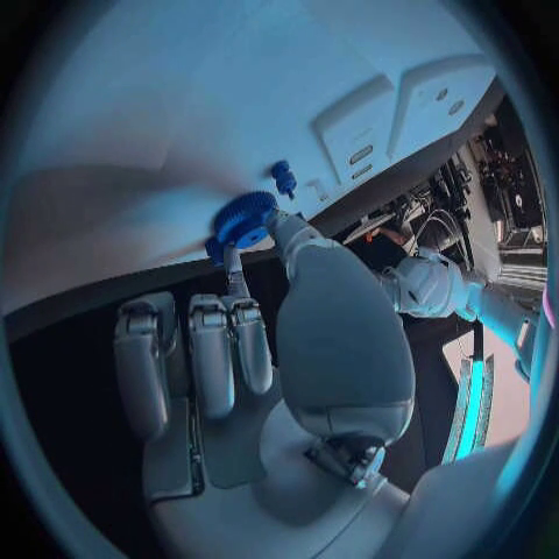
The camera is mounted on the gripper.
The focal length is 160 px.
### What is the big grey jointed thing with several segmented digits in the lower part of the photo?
It is a robotic hand.

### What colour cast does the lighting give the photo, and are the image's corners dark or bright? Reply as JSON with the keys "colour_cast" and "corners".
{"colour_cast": "blue", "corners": "dark"}

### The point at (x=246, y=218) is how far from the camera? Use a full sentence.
The depth at the point at (x=246, y=218) is 4.7 inches.

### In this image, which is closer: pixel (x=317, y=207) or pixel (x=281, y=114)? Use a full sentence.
Looking at pixel (x=317, y=207) and pixel (x=281, y=114), what sits nearer the lens is pixel (x=281, y=114).

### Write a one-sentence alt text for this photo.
A fisheye view from a robot's wrist shows its grey mechanical hand gripping a blue toothed part beside a pale work surface.

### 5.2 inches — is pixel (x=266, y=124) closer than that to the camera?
Yes.

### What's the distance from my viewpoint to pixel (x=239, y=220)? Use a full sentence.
Pixel (x=239, y=220) appears at a camera distance of 4.7 inches.

